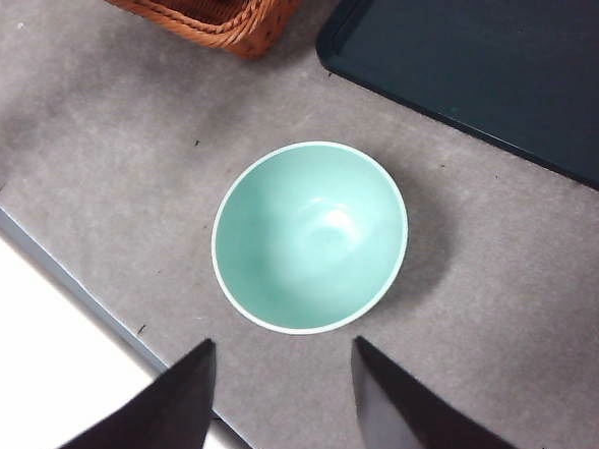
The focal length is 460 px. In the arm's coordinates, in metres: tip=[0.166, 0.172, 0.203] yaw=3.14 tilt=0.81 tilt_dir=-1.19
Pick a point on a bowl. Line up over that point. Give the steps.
Bowl: at (309, 237)
Going straight down, the gripper lands at: (389, 393)
Gap right in the picture ≈ -0.047 m
Gap up in the picture ≈ 0.106 m
Picture right, in the arm's axes = (cos(yaw), sin(yaw)) = (cos(3.14), sin(3.14)) = (-1.000, 0.002)
Picture up, in the arm's axes = (-sin(yaw), cos(yaw)) = (-0.002, -1.000)
Move = gap right × picture right + gap up × picture up = -0.047 × (-1.000, 0.002) + 0.106 × (-0.002, -1.000) = (0.047, -0.106) m
New position = tip + move = (0.166, 0.172) + (0.047, -0.106) = (0.213, 0.066) m
Length of the move = √(0.047² + (-0.106)²) = 0.116 m
Lined up before moving (within 0.02 m)? 0.116 ≥ 0.02, so no
